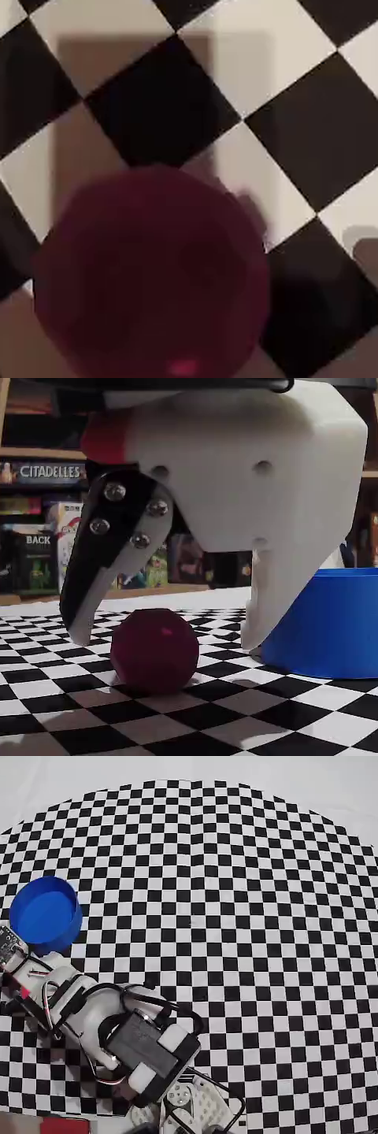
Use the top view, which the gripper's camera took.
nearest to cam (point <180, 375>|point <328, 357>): Point <180, 375>.
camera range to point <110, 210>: 106 millimeters.
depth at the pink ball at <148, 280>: 104 millimeters.
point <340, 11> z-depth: 138 millimeters.
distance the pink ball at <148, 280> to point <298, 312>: 34 millimeters.
